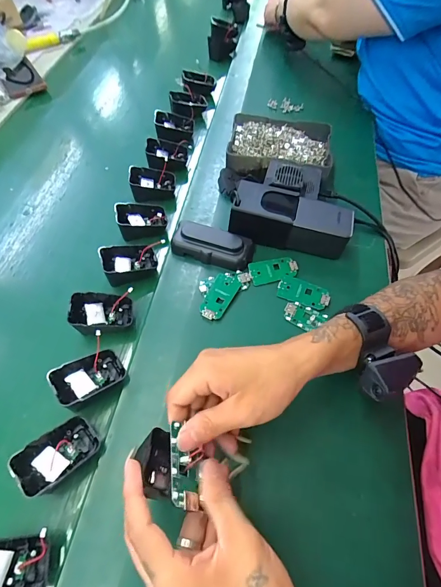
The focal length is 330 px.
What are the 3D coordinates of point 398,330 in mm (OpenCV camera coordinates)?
(177, 37, 331)

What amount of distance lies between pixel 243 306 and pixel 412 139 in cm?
51.3

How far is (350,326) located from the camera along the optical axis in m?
0.312

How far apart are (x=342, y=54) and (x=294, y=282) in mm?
680

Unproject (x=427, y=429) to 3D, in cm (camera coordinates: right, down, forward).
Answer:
(25.7, 16.9, 41.5)

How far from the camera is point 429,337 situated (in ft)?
1.138

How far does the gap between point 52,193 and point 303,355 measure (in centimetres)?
47.7

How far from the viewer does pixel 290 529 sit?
0.987ft

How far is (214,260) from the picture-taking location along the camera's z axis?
0.438 metres

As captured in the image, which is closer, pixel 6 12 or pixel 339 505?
pixel 339 505

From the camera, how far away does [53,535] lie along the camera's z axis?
1.002ft

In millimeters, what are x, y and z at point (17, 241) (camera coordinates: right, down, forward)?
(-295, -76, 485)

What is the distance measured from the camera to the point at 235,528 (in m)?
0.228

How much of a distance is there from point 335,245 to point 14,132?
0.673 metres

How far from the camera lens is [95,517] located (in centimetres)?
29.2

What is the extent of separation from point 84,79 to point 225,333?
82.3 cm

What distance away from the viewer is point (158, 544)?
0.208 m

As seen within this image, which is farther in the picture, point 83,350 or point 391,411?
point 83,350

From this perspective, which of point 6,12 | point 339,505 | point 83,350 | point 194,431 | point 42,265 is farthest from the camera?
point 6,12

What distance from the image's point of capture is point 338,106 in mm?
712

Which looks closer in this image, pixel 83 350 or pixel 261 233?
pixel 83 350

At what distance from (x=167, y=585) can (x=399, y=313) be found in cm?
29.2

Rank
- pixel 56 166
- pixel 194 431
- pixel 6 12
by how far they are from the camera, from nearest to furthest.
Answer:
pixel 194 431, pixel 56 166, pixel 6 12
